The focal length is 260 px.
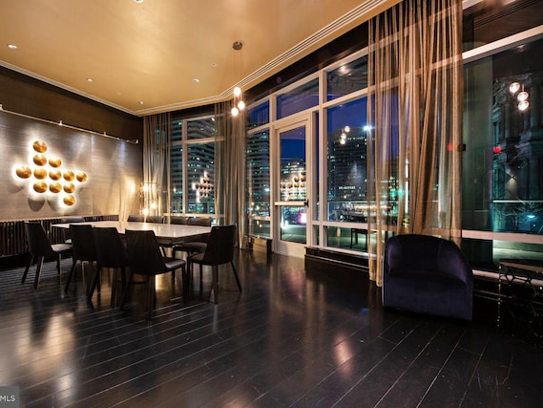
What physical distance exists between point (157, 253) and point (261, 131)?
4.20 m

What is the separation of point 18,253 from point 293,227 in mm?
4967

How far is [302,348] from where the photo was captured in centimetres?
202

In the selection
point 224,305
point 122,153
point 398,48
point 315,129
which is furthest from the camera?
point 122,153

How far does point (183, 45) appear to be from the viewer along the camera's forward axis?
13.4 feet

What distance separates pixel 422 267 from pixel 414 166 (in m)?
1.17

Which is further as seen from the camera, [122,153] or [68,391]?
[122,153]

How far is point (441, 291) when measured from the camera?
2.52 meters

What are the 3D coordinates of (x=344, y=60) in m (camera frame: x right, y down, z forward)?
(1.18, -2.32, 4.34)

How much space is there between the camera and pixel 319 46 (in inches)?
169

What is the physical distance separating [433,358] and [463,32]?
11.6 feet

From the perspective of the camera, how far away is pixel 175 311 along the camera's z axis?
2.67 meters

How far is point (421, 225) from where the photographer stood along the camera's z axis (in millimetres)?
3182

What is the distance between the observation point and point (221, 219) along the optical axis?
6.45 meters

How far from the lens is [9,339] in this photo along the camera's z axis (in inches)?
80.0

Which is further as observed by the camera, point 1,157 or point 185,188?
point 185,188

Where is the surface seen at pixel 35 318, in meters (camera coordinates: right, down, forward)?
(-2.26, 1.10, 2.41)

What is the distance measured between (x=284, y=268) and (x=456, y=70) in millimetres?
3439

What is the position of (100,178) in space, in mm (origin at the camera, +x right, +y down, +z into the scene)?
(-4207, -634, 6267)

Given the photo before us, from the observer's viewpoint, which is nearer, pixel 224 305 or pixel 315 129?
pixel 224 305

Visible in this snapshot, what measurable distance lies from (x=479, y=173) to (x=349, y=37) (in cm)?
263

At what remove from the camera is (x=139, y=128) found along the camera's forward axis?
7.35m

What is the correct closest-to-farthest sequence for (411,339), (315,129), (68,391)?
(68,391), (411,339), (315,129)
